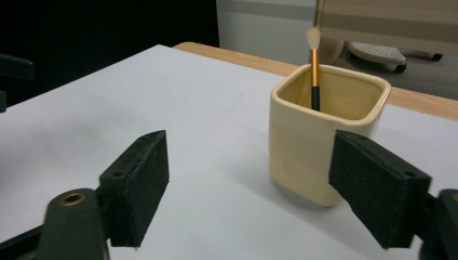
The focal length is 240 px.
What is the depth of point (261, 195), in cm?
24.7
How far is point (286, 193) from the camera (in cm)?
24.6
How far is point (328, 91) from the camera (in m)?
0.24
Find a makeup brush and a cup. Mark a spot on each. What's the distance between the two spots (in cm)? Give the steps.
Makeup brush: at (315, 63), depth ≈ 22.9 cm
Cup: at (353, 91), depth ≈ 22.1 cm
Difference across the image ≈ 4.4 cm
Depth difference = 22.9 - 22.1 = 0.8 cm
Total distance = √(difference across the image² + depth difference²) = √(4.4² + 0.8²) = 4.5 cm
